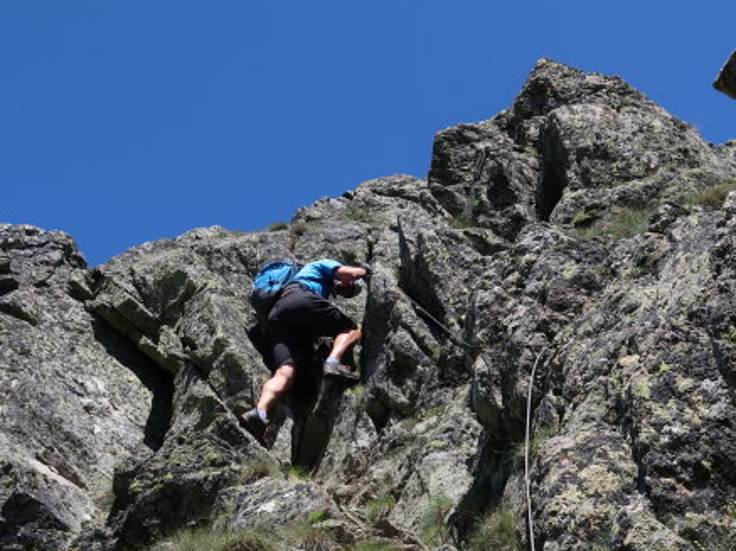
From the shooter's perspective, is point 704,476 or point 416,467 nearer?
point 704,476

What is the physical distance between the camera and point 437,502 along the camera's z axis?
1341 cm

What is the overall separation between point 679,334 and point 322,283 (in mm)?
10386

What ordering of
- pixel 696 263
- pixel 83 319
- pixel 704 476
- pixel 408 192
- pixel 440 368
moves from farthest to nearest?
1. pixel 408 192
2. pixel 83 319
3. pixel 440 368
4. pixel 696 263
5. pixel 704 476

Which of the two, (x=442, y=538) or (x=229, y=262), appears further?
(x=229, y=262)

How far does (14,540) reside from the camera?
14.6 m

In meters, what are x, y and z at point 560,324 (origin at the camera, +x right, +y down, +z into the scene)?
(2.25, 0.57, 12.91)

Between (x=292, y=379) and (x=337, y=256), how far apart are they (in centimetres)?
610

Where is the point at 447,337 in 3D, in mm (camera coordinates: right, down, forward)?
(1244, 980, 17274)

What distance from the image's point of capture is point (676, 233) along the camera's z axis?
1246 cm

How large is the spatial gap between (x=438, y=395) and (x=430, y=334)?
156 cm

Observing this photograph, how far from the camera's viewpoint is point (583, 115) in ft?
69.0

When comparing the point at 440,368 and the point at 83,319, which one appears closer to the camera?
the point at 440,368

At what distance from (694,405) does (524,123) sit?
16.0 metres

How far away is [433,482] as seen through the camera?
45.9 ft

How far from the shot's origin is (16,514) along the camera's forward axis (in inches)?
583

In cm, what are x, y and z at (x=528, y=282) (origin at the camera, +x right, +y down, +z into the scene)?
(205, 9, 1410)

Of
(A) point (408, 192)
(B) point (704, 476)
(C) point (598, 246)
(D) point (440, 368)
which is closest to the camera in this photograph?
(B) point (704, 476)

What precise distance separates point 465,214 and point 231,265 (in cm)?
517

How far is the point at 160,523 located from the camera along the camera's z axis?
13.2m

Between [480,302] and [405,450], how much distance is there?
2.51 m

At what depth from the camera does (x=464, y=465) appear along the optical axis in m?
14.1

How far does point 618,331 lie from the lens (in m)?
11.2
